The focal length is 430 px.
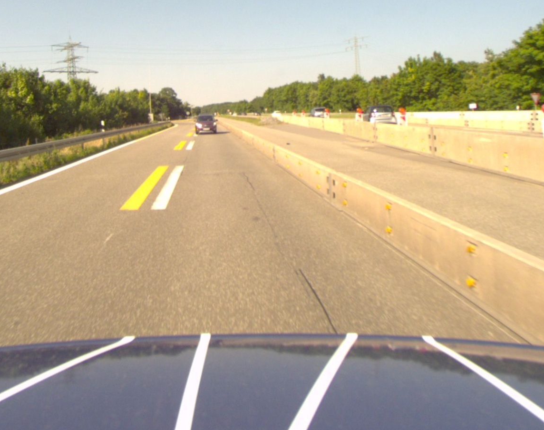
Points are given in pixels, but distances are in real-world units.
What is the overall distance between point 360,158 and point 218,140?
11.6 meters

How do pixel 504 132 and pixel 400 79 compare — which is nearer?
pixel 504 132

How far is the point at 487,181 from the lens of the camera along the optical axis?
10.1m

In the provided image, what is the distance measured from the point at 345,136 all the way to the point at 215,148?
7959 millimetres

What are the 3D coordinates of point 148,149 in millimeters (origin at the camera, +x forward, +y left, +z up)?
(19929, 5997, 3058)

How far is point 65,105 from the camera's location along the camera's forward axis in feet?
97.3

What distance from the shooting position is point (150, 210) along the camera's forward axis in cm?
755

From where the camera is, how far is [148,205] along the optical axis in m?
7.91

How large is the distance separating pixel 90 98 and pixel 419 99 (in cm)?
4194

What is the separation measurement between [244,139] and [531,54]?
3138 centimetres

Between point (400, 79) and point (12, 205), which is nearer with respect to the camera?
point (12, 205)

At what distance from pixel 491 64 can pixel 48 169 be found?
49720mm

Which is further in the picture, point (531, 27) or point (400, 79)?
point (400, 79)

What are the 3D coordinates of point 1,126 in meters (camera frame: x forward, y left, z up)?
(17.89, 12.47, 3.86)

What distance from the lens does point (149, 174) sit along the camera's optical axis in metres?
11.9

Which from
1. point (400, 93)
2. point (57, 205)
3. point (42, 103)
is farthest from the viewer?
point (400, 93)

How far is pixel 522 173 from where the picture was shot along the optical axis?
9325mm

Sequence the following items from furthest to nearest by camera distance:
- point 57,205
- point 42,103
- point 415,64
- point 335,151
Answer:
point 415,64 > point 42,103 > point 335,151 > point 57,205

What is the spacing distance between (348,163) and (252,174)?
3527 mm

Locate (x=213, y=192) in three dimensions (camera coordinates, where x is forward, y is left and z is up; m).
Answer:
(9.12, 1.27, 0.47)

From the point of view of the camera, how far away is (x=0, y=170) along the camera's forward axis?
418 inches

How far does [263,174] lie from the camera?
11551mm

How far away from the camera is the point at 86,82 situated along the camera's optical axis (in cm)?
3874
